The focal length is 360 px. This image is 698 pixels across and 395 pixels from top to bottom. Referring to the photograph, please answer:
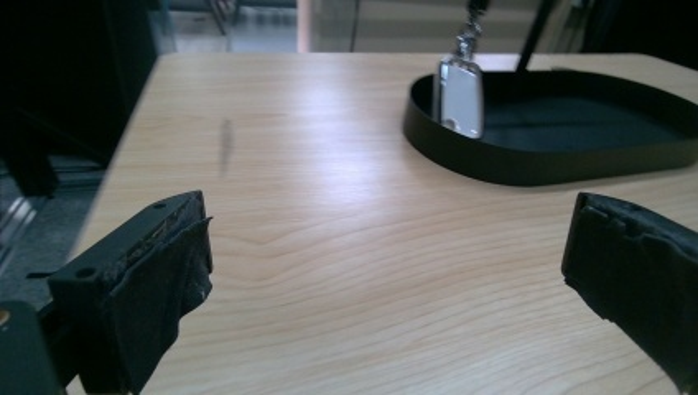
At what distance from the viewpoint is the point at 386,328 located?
15.8cm

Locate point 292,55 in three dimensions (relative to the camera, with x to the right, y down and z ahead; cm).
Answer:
(-7.5, -18.8, 46.9)

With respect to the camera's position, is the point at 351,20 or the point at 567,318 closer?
the point at 567,318

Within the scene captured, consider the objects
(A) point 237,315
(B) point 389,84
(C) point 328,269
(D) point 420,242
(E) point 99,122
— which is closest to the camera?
(A) point 237,315

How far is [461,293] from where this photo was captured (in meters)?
0.18

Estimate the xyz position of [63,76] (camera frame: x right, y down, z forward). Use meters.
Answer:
(-0.868, -0.369, 1.076)

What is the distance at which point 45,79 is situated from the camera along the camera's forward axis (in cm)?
107.2

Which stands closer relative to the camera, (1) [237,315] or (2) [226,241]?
(1) [237,315]

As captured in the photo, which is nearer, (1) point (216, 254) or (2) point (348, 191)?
(1) point (216, 254)

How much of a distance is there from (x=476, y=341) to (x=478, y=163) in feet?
0.45

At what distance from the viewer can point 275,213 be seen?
214 mm

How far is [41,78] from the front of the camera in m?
1.07

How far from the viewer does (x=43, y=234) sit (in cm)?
102.9

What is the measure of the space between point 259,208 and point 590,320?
184 mm

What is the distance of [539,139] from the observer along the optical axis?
0.32m

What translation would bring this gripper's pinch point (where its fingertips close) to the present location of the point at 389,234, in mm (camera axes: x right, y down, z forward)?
(14, 14, 94)

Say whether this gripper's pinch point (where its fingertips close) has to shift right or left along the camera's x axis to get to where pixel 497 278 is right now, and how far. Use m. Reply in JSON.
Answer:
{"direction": "right", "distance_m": 0.068}

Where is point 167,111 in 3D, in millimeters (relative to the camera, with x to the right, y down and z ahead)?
(-159, -76, 310)

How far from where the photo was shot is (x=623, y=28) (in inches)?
51.34

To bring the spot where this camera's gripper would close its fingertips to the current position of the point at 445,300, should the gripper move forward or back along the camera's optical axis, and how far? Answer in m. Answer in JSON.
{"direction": "forward", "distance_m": 0.059}

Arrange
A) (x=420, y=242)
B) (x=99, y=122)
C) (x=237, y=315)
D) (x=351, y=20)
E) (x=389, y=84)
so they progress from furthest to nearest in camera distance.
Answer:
1. (x=351, y=20)
2. (x=99, y=122)
3. (x=389, y=84)
4. (x=420, y=242)
5. (x=237, y=315)

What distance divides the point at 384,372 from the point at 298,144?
18.8cm

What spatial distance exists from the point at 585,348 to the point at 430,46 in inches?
61.80

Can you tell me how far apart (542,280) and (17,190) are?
152.4 centimetres

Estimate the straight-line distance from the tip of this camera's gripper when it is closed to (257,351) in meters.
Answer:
0.08

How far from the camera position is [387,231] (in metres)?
0.21

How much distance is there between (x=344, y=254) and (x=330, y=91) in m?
0.24
